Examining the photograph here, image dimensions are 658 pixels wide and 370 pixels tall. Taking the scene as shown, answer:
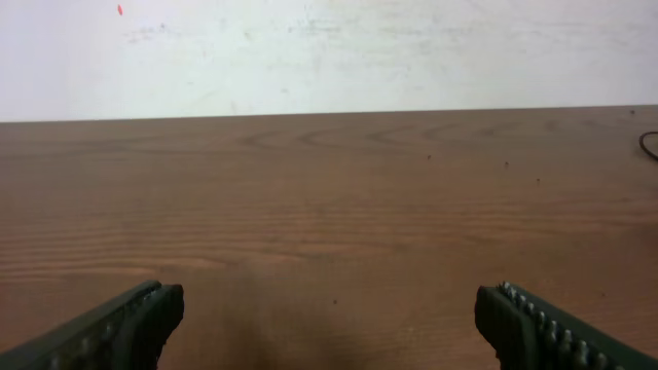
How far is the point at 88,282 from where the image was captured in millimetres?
287

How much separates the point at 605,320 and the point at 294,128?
44.9 cm

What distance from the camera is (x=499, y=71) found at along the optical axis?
2.047 ft

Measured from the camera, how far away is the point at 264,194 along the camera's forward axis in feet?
1.311

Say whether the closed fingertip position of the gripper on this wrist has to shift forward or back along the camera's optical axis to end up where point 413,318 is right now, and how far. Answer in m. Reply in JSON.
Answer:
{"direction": "forward", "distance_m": 0.172}

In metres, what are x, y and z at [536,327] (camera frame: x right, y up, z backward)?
(0.044, -0.030, -0.071)

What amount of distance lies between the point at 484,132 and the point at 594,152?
0.530 ft

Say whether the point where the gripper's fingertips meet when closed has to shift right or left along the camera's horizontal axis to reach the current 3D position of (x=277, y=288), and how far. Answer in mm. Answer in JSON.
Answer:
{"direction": "left", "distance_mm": 46}

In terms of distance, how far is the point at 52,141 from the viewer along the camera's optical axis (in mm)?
497

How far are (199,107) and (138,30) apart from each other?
139mm

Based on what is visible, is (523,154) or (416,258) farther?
(523,154)

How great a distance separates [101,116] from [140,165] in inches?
7.16

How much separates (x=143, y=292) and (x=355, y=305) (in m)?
0.217

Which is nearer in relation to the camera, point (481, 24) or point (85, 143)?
point (85, 143)

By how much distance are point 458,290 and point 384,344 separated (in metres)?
0.087

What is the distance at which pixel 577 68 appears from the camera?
64.9 centimetres

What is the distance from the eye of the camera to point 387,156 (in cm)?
48.1

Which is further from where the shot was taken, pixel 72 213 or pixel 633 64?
pixel 633 64

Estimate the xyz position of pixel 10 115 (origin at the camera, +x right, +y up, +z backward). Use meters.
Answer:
(-0.507, 0.110, -0.522)

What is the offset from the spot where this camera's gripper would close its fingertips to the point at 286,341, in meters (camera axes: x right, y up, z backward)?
(-0.033, -0.083, -0.153)

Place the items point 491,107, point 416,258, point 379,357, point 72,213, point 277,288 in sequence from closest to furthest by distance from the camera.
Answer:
point 379,357, point 277,288, point 416,258, point 72,213, point 491,107

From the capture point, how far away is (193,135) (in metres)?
0.524

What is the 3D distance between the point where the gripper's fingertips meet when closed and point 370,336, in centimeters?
18.0

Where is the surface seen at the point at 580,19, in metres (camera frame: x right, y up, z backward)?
(0.449, 0.301, -0.597)

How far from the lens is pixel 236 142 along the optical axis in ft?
1.666

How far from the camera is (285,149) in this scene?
1.609 ft

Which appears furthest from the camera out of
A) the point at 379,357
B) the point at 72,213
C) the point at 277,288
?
the point at 72,213
